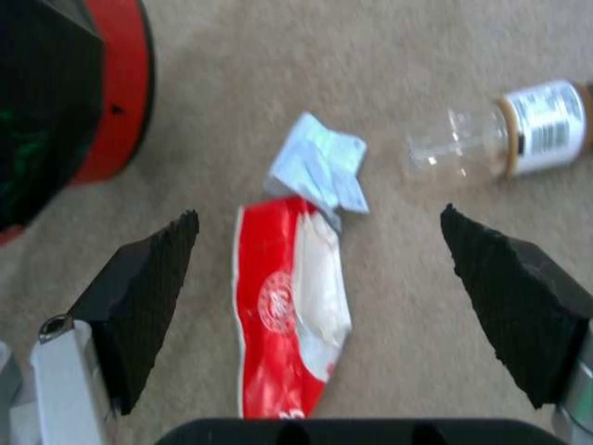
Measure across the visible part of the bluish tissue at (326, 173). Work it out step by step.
Actual size ≈ 9.5 cm
Endpoints: (281, 147), (363, 194)
Size in pixels = sqrt((363 - 281)^2 + (194 - 147)^2) = 95 px
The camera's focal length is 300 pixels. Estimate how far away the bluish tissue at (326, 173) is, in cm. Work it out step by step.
Depth = focal length * actual size / size in pixels = 300 * 9.5 / 95 = 30.0 cm
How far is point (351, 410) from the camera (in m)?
0.250
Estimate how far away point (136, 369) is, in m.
0.080
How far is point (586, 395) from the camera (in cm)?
6.7
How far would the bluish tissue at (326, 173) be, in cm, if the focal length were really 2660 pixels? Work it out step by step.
Depth = focal length * actual size / size in pixels = 2660 * 9.5 / 95 = 266.0 cm
